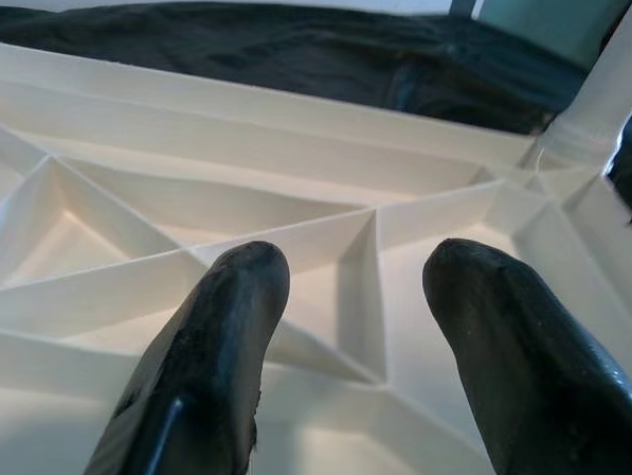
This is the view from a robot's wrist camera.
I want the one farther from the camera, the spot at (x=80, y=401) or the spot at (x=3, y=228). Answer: spot at (x=3, y=228)
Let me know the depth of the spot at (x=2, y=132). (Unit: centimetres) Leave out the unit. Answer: 19.9
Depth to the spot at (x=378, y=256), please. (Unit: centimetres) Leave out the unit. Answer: 18.2
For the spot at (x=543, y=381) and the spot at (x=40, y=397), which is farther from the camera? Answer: spot at (x=40, y=397)
